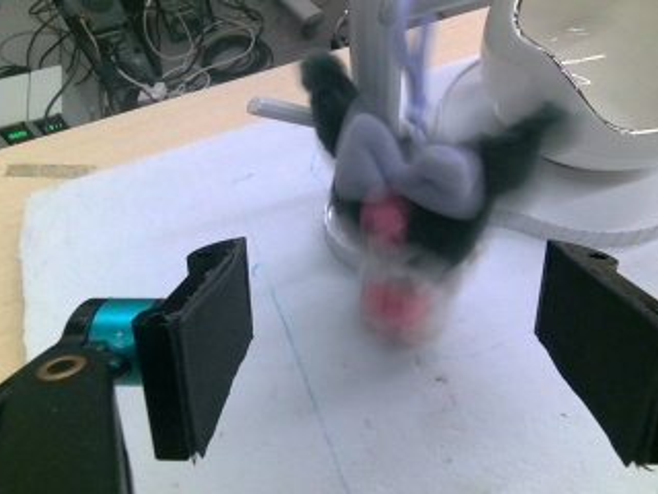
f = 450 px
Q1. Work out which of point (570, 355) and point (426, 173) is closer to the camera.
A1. Point (570, 355)

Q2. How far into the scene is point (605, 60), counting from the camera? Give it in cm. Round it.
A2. 26 cm

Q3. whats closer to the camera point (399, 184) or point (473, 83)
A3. Point (399, 184)

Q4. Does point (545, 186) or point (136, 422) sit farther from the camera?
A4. Point (545, 186)

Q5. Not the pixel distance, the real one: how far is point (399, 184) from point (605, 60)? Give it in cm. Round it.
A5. 21 cm

